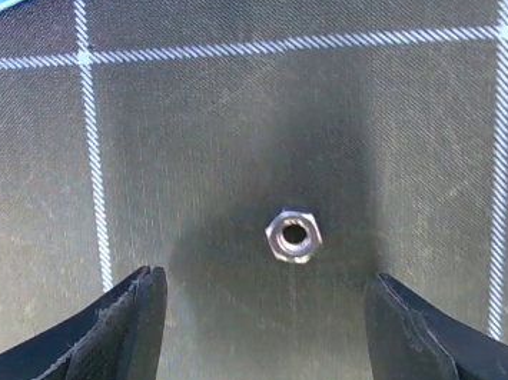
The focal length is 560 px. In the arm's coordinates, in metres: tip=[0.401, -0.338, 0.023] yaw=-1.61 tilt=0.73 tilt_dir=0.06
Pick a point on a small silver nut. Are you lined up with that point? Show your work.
Small silver nut: at (295, 237)
Spot straight below the gripper: (266, 280)
Offset right in the image ≈ 0.008 m
Offset up in the image ≈ 0.012 m
Image right, in the arm's axes = (cos(yaw), sin(yaw)) = (cos(-1.61), sin(-1.61)) = (-0.039, -0.999)
Image up, in the arm's axes = (-sin(yaw), cos(yaw)) = (0.999, -0.039)
Move = offset right * image right + offset up * image up = 0.008 * (-0.039, -0.999) + 0.012 * (0.999, -0.039) = (0.012, -0.008) m
Target = tip + move = (0.401, -0.338) + (0.012, -0.008) = (0.413, -0.346) m
Length of the move = sqrt(0.012^2 + (-0.008)^2) = 0.014 m
Lined up (within 0.02 m)? 0.014 < 0.02, so yes
